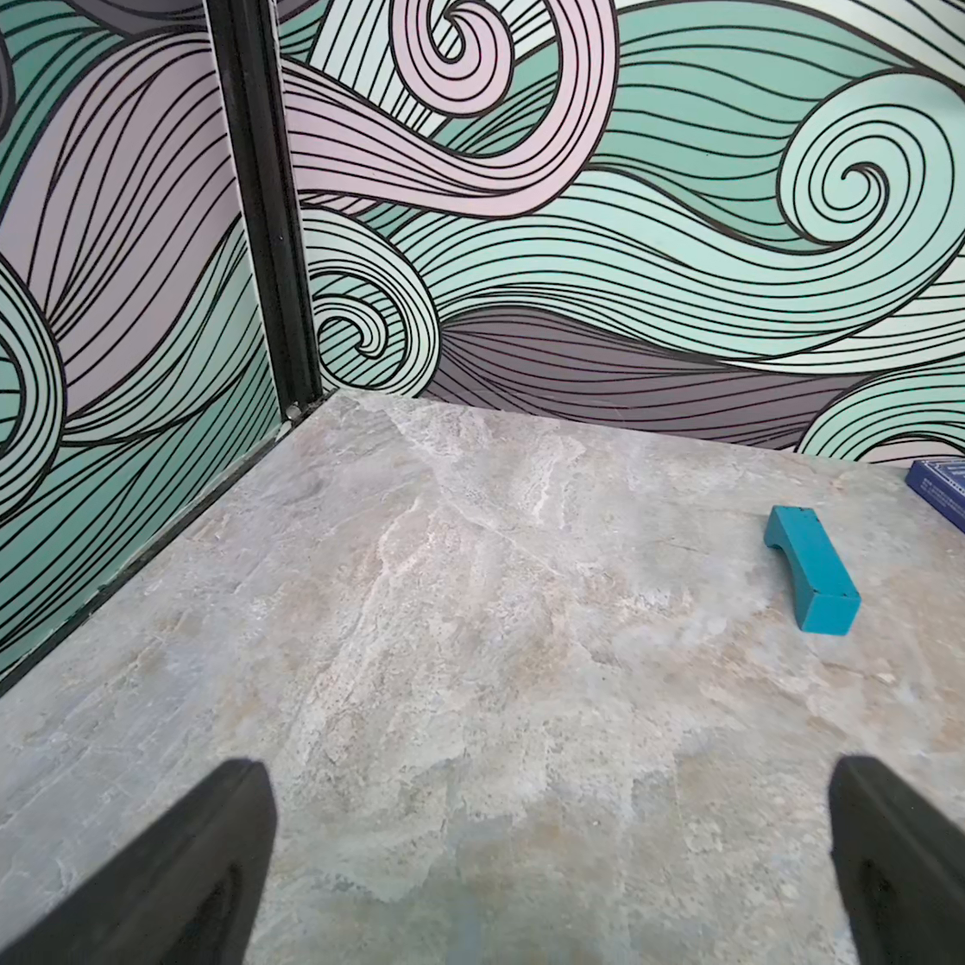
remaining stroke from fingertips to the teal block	17 cm
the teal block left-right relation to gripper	right
